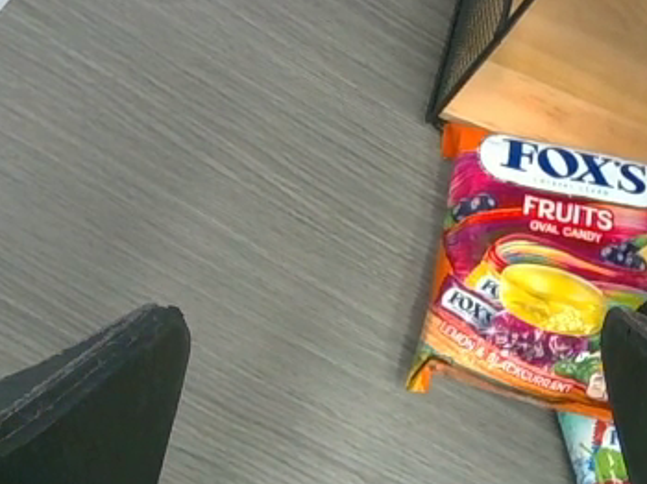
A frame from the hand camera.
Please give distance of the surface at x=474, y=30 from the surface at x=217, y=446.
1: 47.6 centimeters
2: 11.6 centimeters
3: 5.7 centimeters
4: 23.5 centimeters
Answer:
4: 23.5 centimeters
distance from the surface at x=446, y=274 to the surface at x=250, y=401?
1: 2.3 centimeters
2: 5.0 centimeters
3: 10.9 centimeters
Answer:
3: 10.9 centimeters
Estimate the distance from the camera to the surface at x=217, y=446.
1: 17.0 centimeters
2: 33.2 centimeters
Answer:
2: 33.2 centimeters
